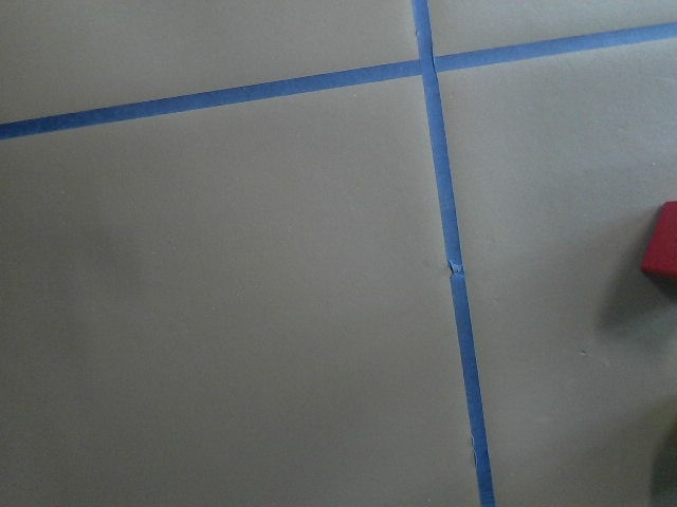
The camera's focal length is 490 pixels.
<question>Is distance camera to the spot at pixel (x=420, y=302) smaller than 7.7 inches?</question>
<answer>no</answer>
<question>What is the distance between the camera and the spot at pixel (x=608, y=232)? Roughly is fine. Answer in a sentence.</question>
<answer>The range from the camera to the spot at pixel (x=608, y=232) is 13 inches.</answer>
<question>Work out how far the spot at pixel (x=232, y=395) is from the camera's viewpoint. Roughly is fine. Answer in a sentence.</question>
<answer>The range from the camera to the spot at pixel (x=232, y=395) is 13 inches.</answer>
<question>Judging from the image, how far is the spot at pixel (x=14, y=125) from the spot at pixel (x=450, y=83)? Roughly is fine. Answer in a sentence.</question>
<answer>Between the spot at pixel (x=14, y=125) and the spot at pixel (x=450, y=83), the distance is 11 inches.</answer>
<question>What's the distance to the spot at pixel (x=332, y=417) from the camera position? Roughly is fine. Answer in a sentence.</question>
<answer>The spot at pixel (x=332, y=417) lies at roughly 13 inches from the camera.</answer>
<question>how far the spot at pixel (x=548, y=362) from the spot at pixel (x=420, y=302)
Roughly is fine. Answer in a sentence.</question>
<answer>The estimated distance from the spot at pixel (x=420, y=302) to the spot at pixel (x=548, y=362) is 4 inches.</answer>
